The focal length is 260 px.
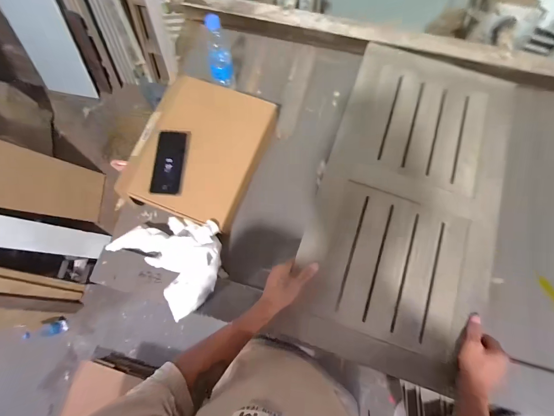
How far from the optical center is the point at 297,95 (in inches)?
30.22

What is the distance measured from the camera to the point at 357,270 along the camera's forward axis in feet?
1.779

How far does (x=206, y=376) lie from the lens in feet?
1.362

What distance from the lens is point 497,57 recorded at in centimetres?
75.7

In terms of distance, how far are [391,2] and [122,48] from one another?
1.508m

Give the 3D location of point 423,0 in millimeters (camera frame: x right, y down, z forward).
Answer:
(606, -856, 1062)

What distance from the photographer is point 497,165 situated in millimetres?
609

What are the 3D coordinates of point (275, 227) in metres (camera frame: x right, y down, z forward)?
(-0.003, 0.052, 0.681)

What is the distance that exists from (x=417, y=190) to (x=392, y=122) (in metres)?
0.186

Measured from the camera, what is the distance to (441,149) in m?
0.616

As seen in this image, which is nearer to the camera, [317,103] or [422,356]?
[422,356]

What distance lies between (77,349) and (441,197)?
1.785 meters

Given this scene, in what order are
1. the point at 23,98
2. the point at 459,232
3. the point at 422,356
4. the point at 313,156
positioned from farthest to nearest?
the point at 23,98 > the point at 313,156 > the point at 459,232 > the point at 422,356

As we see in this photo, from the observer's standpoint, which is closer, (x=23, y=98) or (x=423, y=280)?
(x=423, y=280)

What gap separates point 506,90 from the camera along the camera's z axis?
2.108 feet

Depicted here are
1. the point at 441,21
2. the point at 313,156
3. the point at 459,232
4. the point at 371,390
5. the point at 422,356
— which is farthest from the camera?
the point at 371,390

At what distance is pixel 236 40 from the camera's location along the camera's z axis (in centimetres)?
81.1

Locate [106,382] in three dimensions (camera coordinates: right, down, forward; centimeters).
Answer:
(-87.1, 88.9, 131.4)

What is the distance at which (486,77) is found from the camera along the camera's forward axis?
660 mm

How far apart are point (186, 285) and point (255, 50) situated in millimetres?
726

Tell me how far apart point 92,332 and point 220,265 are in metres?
1.233

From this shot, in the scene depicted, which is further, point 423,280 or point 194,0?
point 194,0

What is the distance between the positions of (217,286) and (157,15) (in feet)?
4.256
